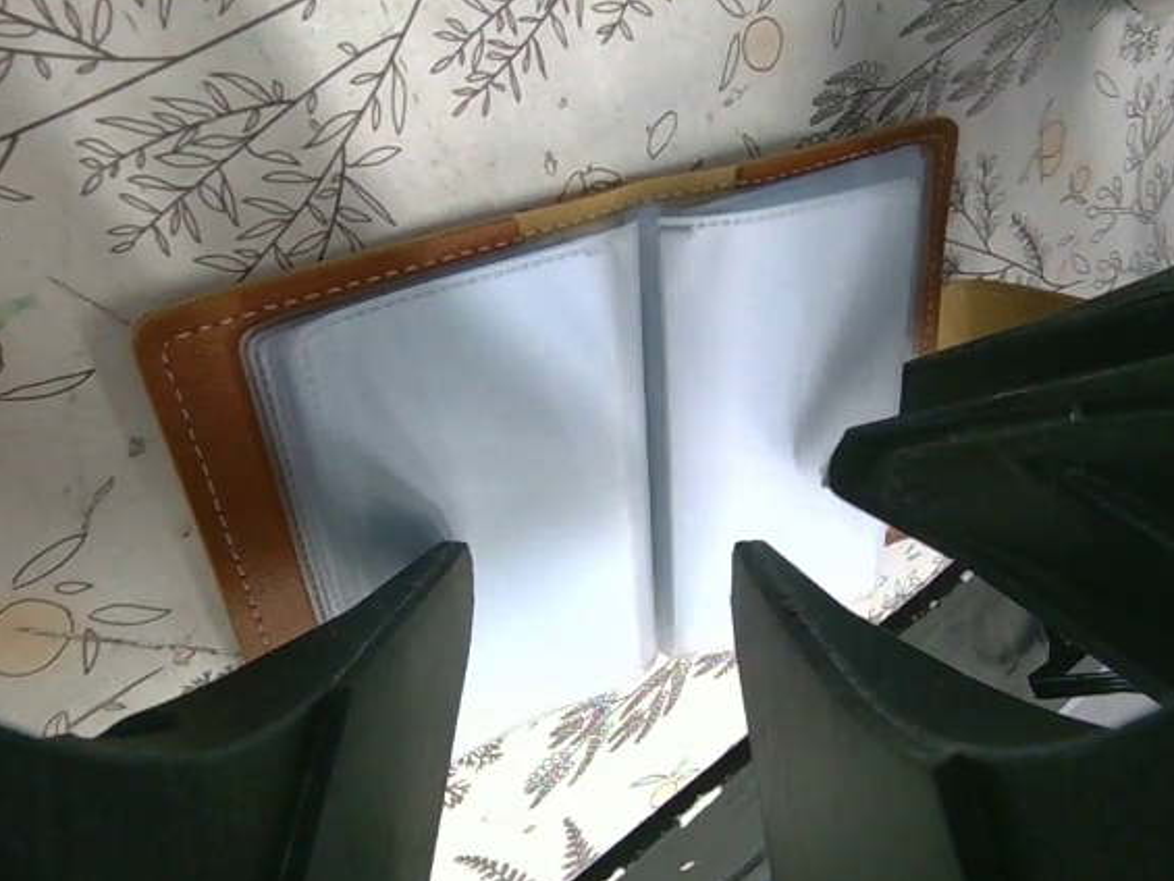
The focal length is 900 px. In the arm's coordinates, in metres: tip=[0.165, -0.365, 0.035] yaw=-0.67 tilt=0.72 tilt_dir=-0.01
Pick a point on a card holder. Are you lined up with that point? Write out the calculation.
Card holder: at (192, 333)
Where the gripper would land if it went straight down: (546, 502)
Error right in the image ≈ -0.051 m
Error up in the image ≈ 0.042 m
Image right, in the arm's axes = (cos(yaw), sin(yaw)) = (cos(-0.67), sin(-0.67)) = (0.784, -0.621)
Image up, in the arm's axes = (-sin(yaw), cos(yaw)) = (0.621, 0.784)
Move = error right · image right + error up · image up = -0.051 · (0.784, -0.621) + 0.042 · (0.621, 0.784) = (-0.014, 0.065) m
New position = tip + move = (0.165, -0.365) + (-0.014, 0.065) = (0.151, -0.300) m
Distance to move = √((-0.014)² + 0.065²) = 0.066 m
Lined up (within 0.02 m)? 0.066 ≥ 0.02, so no
